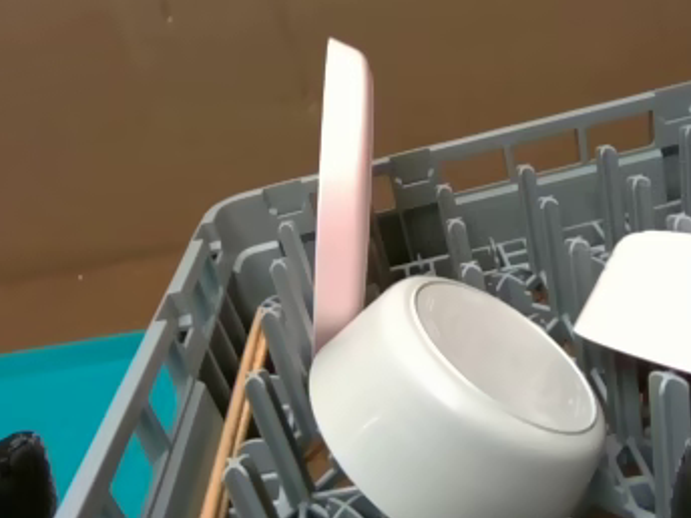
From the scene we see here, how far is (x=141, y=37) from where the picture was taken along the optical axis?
581 millimetres

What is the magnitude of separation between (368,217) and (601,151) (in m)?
0.235

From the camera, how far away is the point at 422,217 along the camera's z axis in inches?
18.49

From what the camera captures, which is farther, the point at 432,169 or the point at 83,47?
the point at 83,47

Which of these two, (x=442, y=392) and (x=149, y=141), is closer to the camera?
(x=442, y=392)

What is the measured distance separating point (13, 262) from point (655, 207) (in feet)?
2.143

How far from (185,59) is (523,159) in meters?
0.315

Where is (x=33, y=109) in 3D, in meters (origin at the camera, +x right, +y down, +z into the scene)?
(-0.304, -0.146, 0.634)

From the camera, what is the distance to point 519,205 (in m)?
0.449

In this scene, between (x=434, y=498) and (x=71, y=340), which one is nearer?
(x=434, y=498)

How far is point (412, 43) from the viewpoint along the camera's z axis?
548mm

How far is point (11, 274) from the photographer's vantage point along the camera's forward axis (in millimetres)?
741

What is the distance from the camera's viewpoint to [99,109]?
0.623 m

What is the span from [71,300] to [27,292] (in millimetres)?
80

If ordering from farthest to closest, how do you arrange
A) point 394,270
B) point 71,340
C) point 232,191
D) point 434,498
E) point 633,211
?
point 232,191 → point 71,340 → point 394,270 → point 633,211 → point 434,498

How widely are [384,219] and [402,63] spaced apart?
6.48 inches

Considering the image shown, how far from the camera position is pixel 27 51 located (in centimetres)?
60.5

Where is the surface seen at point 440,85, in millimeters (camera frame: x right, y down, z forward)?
(84, -152, 562)

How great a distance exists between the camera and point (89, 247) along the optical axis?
0.705 metres

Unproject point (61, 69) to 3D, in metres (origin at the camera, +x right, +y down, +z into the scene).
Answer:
(-0.266, -0.178, 0.608)

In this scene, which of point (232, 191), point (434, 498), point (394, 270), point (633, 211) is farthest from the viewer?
point (232, 191)

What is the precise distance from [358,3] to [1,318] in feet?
1.516

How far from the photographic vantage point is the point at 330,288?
279 mm
